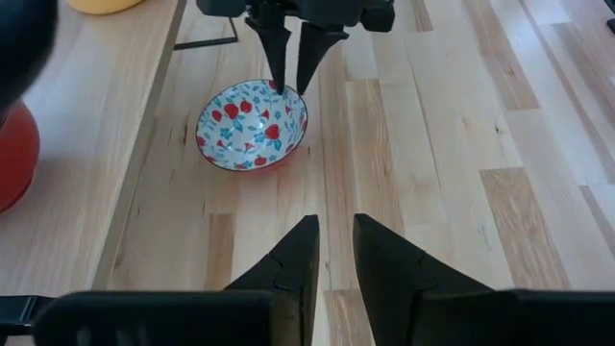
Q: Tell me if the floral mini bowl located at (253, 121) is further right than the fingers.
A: no
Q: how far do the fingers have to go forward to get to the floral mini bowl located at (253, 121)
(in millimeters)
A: approx. 280 mm
